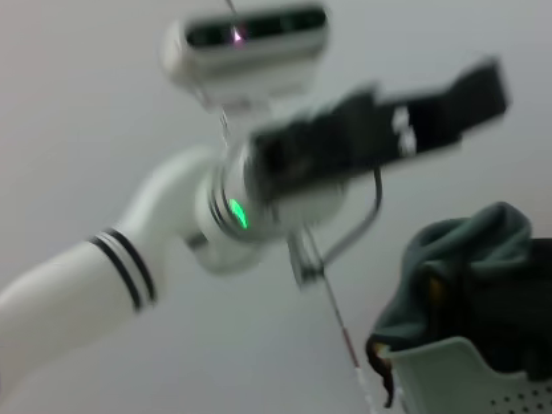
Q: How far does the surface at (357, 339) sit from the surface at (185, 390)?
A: About 183 mm.
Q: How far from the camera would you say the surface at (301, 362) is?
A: About 814 mm.
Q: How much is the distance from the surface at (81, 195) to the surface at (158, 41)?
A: About 173 mm.
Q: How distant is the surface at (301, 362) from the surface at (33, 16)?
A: About 439 mm.
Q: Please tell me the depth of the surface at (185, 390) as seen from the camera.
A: About 817 mm.
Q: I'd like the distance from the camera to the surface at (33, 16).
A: About 838 mm.
